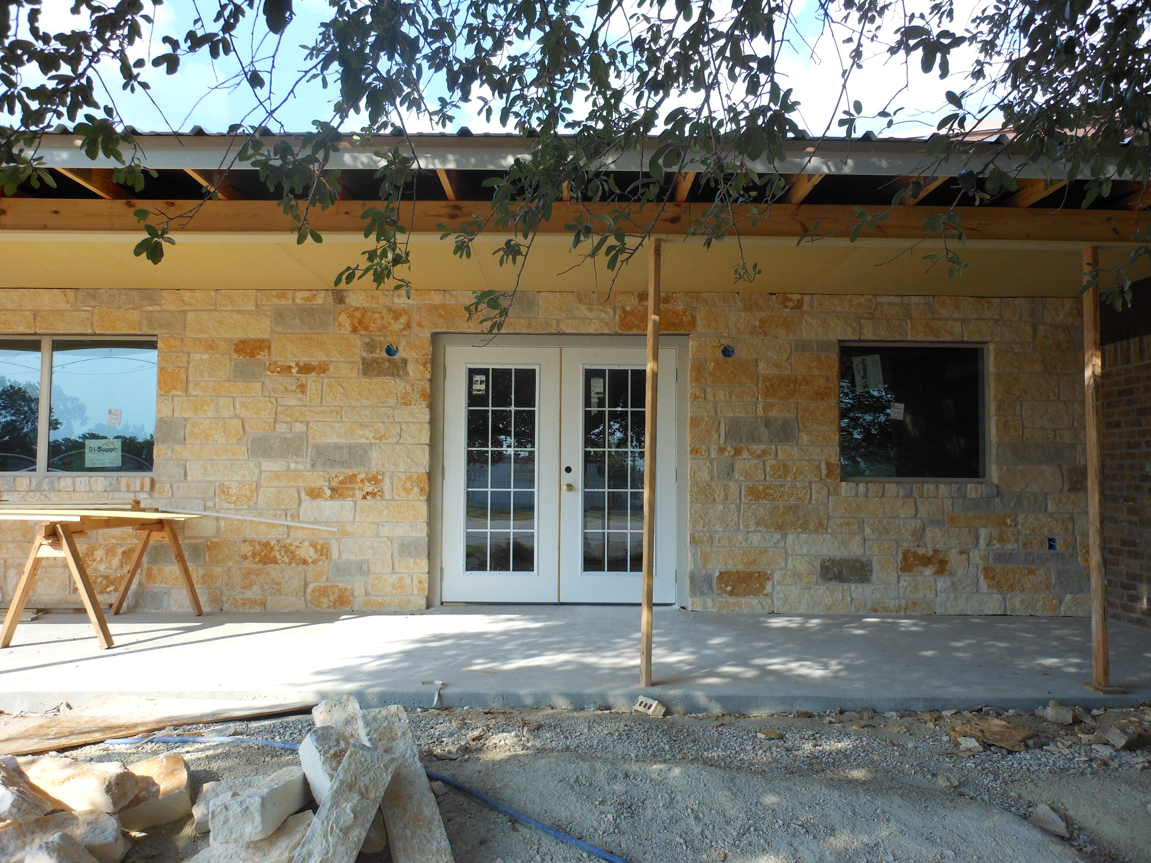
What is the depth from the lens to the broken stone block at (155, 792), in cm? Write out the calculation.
Opposite edges: (154, 756), (154, 826)
Physical size across the line of sight ~ 24.4 cm
Apparent size = 826 - 756 = 70 px
Focal length ~ 740 px
Distance from the camera = focal length * physical size / apparent size = 740 * 24.4 / 70 = 257.9 cm
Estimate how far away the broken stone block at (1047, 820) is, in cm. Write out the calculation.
Opposite edges: (1032, 811), (1070, 833)
Physical size across the line of sight ~ 15.6 cm
Apparent size = sqrt((1070 - 1032)**2 + (833 - 811)**2) = 44 px
Distance from the camera = focal length * physical size / apparent size = 740 * 15.6 / 44 = 262.4 cm
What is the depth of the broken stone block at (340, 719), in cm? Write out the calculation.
Opposite edges: (311, 711), (360, 711)
Physical size across the line of sight ~ 20.2 cm
Apparent size = 360 - 311 = 49 px
Distance from the camera = focal length * physical size / apparent size = 740 * 20.2 / 49 = 305.1 cm
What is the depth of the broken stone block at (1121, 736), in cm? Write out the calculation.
Opposite edges: (1104, 736), (1137, 736)
Physical size across the line of sight ~ 14.9 cm
Apparent size = 1137 - 1104 = 33 px
Distance from the camera = focal length * physical size / apparent size = 740 * 14.9 / 33 = 334.1 cm
